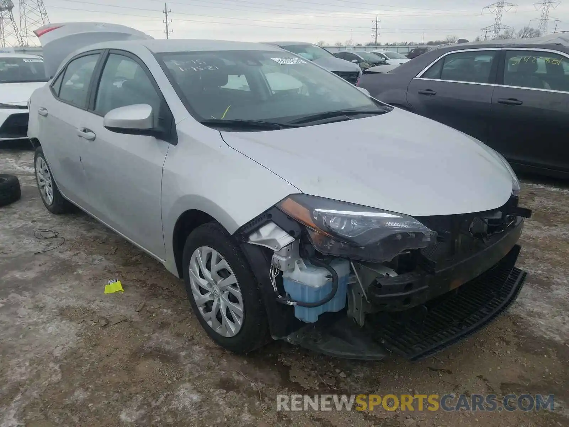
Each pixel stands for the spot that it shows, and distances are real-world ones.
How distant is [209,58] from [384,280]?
1.97 metres

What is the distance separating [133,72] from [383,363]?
236cm

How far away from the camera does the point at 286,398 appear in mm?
2252

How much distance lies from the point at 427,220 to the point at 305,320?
69 cm

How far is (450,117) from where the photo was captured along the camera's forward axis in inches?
219

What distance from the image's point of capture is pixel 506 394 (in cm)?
227

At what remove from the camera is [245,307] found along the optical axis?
7.32 ft

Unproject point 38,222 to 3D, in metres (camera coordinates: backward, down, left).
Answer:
(-4.52, 0.08, 2.36)

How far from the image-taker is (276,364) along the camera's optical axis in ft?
8.15

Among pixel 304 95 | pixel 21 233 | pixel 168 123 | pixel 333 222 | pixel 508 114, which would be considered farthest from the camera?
pixel 508 114

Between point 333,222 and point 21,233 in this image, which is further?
point 21,233

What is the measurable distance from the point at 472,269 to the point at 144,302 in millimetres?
2040

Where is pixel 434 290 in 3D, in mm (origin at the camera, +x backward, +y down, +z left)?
(-2078, 338, -663)

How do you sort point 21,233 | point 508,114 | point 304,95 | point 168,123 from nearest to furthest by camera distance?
point 168,123 < point 304,95 < point 21,233 < point 508,114

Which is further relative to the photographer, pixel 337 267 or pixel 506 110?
pixel 506 110

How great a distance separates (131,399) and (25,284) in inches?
62.9

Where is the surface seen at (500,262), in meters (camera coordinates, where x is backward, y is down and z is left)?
(-2.62, 0.27, -1.20)

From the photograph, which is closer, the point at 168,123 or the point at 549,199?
the point at 168,123

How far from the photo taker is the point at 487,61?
5379 mm

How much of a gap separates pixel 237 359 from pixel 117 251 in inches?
72.1

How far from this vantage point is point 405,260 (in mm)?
2062

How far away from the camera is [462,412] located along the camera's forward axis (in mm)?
2166

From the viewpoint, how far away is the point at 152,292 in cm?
324
